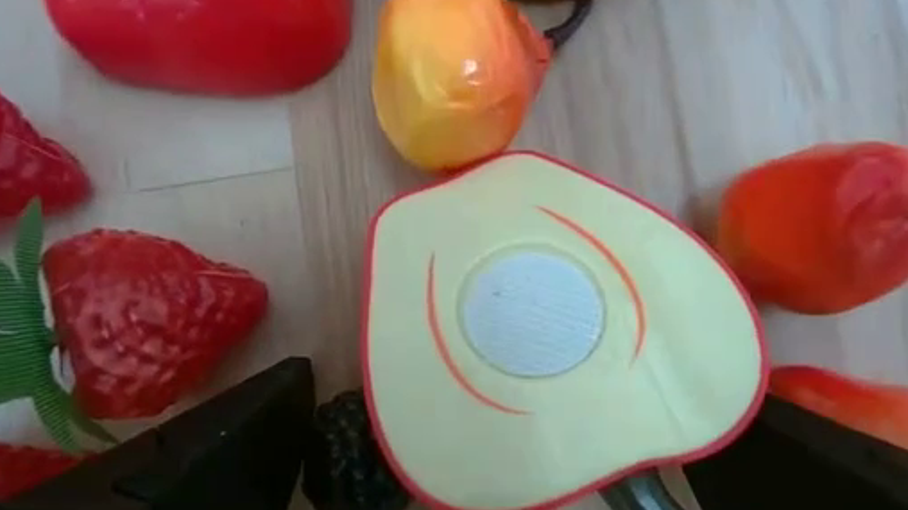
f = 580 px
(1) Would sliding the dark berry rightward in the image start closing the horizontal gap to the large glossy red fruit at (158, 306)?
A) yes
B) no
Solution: B
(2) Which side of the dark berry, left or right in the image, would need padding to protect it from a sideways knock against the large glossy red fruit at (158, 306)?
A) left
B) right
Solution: A
